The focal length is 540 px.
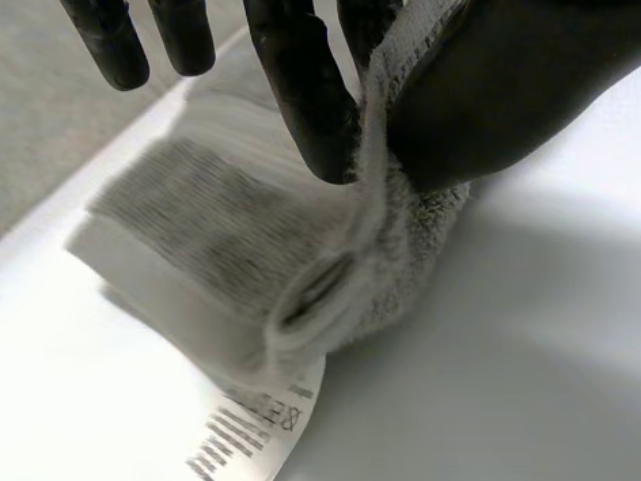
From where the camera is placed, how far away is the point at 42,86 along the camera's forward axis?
571 millimetres

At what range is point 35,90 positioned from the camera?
56.8 centimetres

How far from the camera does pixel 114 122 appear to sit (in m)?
0.61

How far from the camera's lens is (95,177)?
55.0 cm

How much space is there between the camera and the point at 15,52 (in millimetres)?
553

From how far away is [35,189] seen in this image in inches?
22.96

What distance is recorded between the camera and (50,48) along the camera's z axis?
56.9 centimetres

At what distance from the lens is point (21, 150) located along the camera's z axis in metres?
0.57

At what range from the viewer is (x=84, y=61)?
1.929ft
